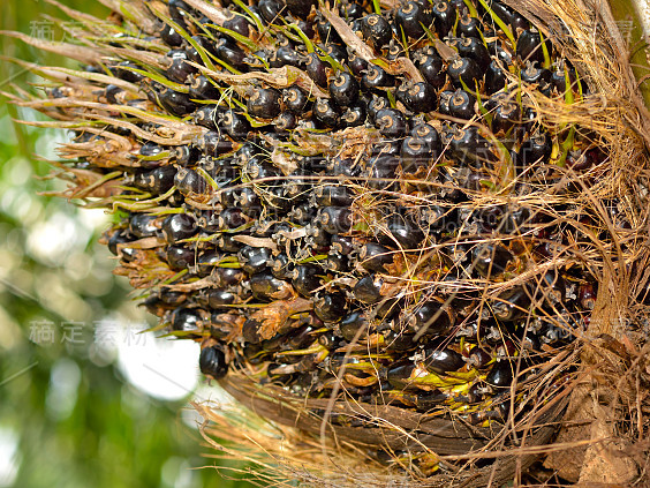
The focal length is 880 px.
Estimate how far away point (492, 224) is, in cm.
50.8
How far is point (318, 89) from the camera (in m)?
0.56
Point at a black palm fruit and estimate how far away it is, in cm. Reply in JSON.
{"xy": [341, 175], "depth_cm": 52.4}
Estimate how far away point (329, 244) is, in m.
0.54
